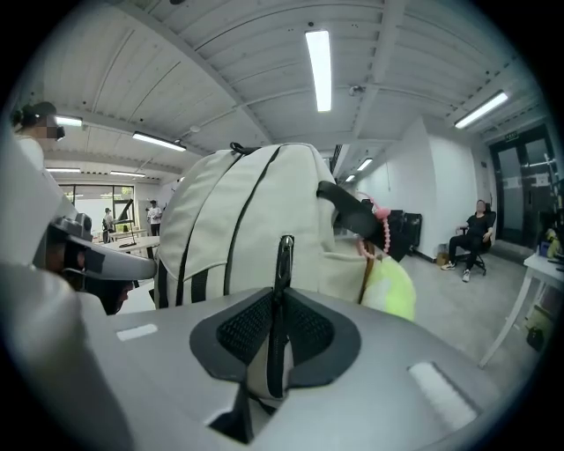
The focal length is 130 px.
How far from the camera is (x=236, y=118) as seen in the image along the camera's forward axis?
2.060 m

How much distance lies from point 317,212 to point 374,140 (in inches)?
150.82

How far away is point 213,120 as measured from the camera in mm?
1985

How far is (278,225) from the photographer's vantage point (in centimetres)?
12.8

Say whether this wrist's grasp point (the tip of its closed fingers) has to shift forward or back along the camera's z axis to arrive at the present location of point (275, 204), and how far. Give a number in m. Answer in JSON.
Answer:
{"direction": "forward", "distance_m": 0.035}

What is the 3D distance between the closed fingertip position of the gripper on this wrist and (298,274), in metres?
0.025

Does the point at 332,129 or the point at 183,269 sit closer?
the point at 183,269

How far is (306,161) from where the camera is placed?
186 mm

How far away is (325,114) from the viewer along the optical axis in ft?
6.900

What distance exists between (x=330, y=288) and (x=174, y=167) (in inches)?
212.77

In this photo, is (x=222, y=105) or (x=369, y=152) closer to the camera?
(x=222, y=105)

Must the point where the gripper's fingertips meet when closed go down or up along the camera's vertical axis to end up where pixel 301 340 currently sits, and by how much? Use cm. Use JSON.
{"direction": "down", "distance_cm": 2.7}

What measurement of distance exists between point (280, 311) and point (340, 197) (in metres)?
0.121

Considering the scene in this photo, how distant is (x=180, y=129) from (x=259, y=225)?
333.1 centimetres

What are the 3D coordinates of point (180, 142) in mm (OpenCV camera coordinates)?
(-2025, -1652, 2058)

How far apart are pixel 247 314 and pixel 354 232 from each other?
4.85 inches

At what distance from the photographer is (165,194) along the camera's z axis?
13.364ft

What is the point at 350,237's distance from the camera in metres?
0.130

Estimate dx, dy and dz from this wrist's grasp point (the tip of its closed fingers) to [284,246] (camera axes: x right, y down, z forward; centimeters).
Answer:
(1.1, -3.3, 1.0)

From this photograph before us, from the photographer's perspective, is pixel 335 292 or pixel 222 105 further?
pixel 222 105

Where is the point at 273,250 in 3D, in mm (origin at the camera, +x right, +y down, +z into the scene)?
(-6, 24, 118)

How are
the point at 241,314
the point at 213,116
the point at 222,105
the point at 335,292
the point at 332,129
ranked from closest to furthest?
the point at 241,314
the point at 335,292
the point at 222,105
the point at 213,116
the point at 332,129

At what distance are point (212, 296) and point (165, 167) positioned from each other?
17.085 feet

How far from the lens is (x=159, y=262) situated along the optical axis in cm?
14.9

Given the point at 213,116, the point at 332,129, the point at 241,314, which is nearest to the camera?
the point at 241,314

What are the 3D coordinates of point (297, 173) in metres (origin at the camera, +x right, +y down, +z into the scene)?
(0.023, -0.065, 0.168)

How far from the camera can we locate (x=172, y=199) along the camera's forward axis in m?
0.225
